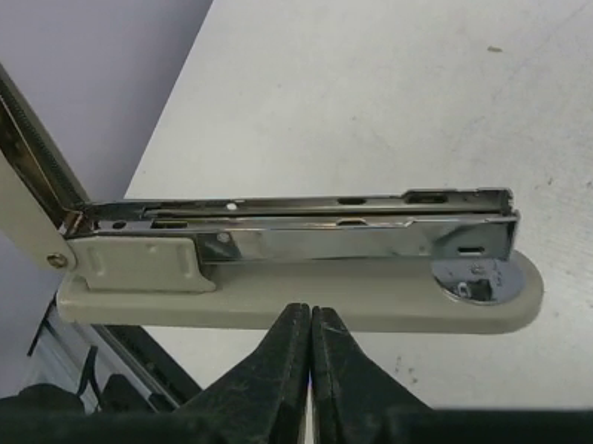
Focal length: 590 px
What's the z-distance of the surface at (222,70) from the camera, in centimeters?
63.9 cm

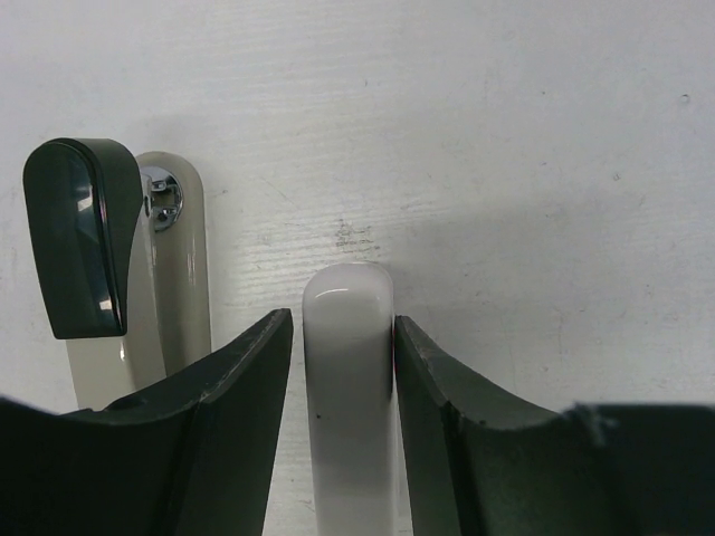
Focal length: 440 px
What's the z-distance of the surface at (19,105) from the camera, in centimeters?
19.9 cm

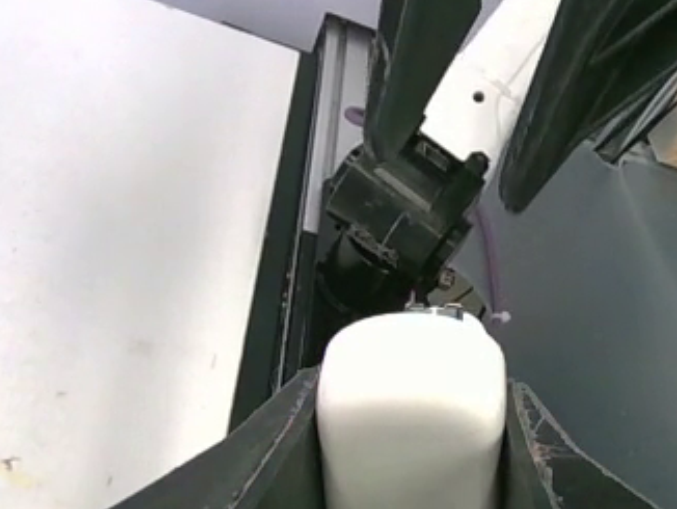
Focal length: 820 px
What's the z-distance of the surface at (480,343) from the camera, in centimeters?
11.8 cm

